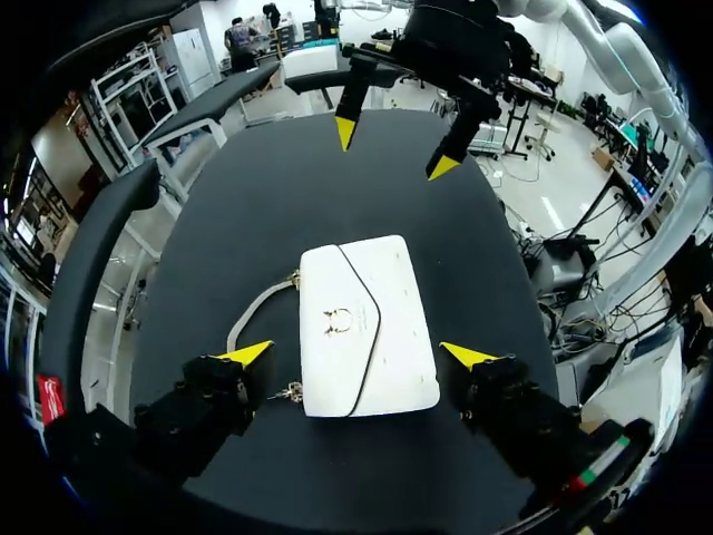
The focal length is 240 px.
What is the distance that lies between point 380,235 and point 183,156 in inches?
131.07

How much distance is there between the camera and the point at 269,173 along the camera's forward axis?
0.472m

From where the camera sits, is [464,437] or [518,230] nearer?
[464,437]

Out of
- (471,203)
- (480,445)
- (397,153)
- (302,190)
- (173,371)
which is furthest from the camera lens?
(397,153)

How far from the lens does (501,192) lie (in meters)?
1.481

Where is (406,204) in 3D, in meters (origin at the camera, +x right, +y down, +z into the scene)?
(0.085, -0.103, 0.391)

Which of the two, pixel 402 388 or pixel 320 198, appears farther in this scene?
pixel 320 198

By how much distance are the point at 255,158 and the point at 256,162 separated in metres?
0.021

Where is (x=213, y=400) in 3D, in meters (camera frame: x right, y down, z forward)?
(-0.045, 0.043, 0.055)

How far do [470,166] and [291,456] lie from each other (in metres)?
0.606

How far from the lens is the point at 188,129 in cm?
94.9

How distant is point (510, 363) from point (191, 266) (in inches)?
18.13

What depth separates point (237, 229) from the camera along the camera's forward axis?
0.390 metres

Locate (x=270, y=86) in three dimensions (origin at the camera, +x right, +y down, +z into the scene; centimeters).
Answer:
(-160.8, -331.6, 324.8)

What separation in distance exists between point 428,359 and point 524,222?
152.6 centimetres

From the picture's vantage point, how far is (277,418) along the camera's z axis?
0.230m

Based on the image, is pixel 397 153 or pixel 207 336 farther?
pixel 397 153

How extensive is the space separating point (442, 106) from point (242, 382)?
7.824ft

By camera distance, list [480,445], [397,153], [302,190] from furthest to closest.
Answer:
[397,153] → [302,190] → [480,445]

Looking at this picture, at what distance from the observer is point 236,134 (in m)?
0.625

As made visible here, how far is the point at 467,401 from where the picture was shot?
0.227 ft

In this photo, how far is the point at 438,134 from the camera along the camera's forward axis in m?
0.525

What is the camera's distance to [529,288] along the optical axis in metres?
0.295
